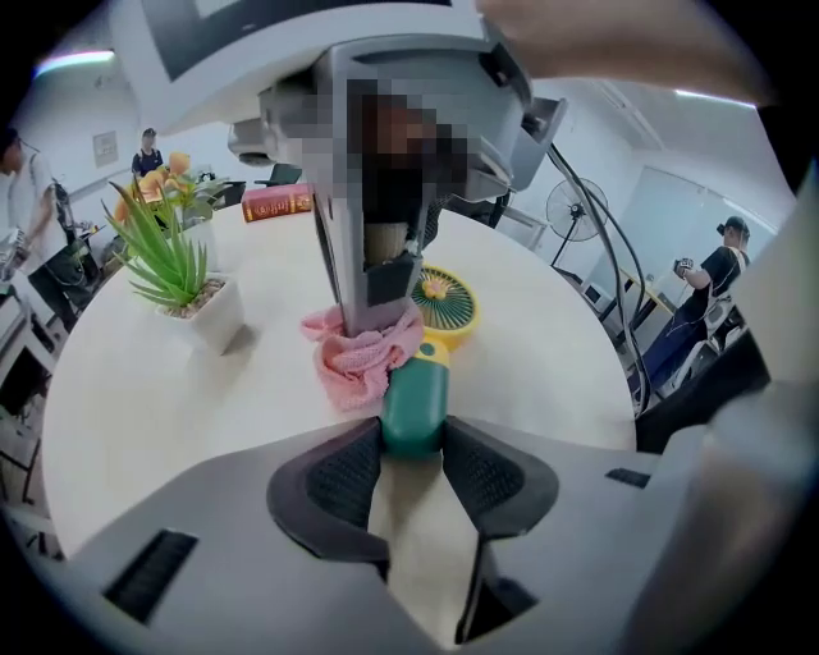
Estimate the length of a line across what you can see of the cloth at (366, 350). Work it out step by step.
True size ≈ 6.4 cm
Opposite edges: (316, 369), (422, 330)
Size in the image = √((422 − 316)² + (369 − 330)²) = 113 px
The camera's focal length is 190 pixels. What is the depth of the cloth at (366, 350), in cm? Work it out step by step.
Depth = focal length × true size / size in the image = 190 × 6.4 / 113 = 10.8 cm
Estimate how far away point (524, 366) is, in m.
0.172
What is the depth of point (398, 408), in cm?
8.0
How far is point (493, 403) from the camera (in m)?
0.140
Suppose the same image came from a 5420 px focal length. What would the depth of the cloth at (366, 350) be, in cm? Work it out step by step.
Depth = focal length × true size / size in the image = 5420 × 6.4 / 113 = 307.0 cm
